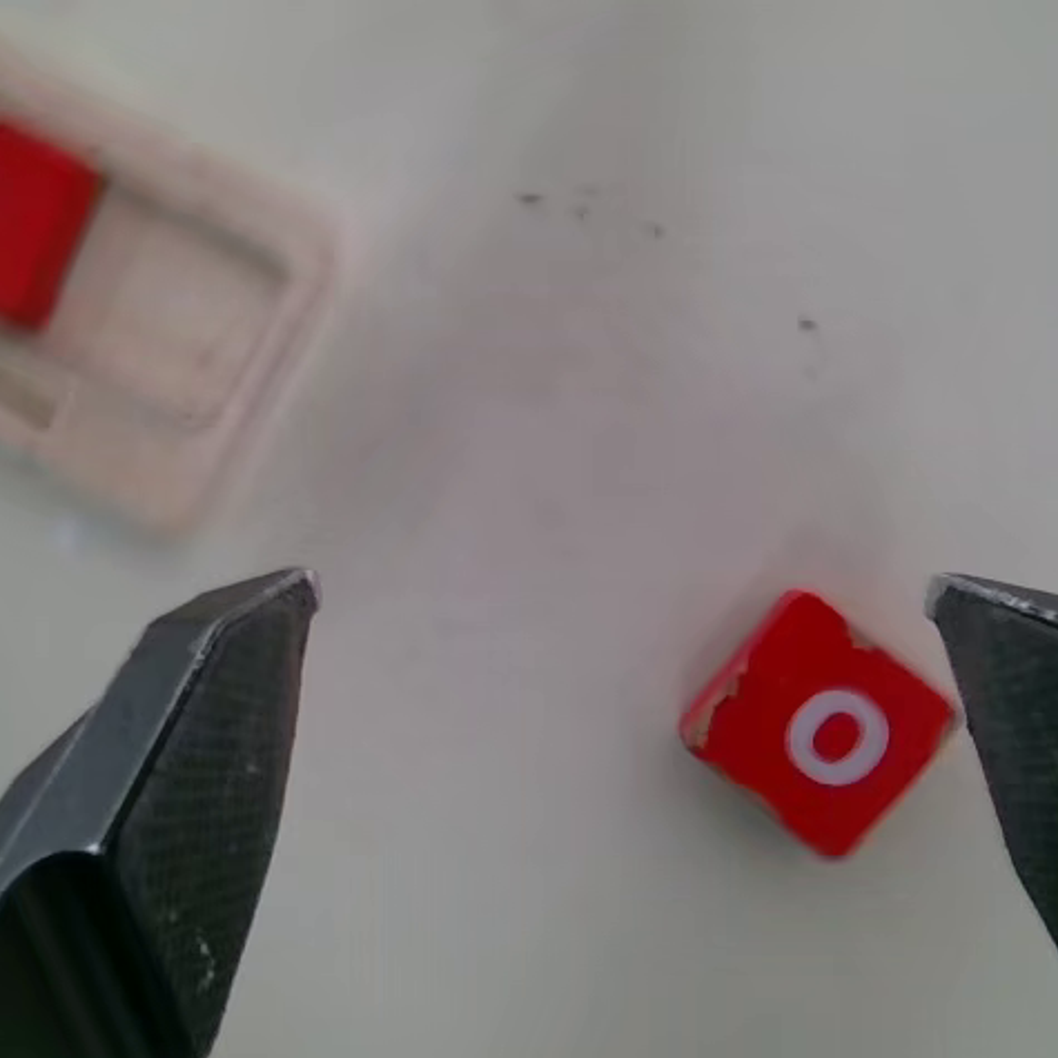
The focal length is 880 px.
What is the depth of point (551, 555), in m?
0.152
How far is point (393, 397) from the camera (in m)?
0.153
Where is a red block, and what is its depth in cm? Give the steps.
Pixel: (816, 722)
Edges: (733, 657), (902, 792)
Apparent size = √((902 − 733)² + (792 − 657)²) = 216 px
Real size ≈ 3.2 cm
Depth = focal length × real size / apparent size = 880 × 3.2 / 216 = 13.0 cm
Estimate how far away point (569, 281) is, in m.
0.150
